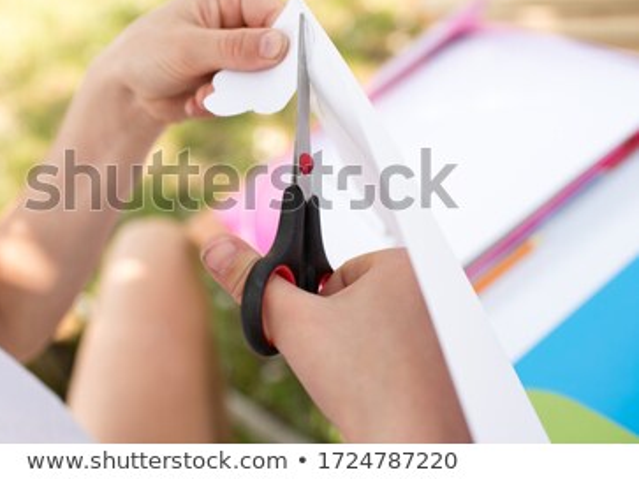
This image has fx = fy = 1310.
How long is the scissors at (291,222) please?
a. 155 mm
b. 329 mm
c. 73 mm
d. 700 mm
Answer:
a
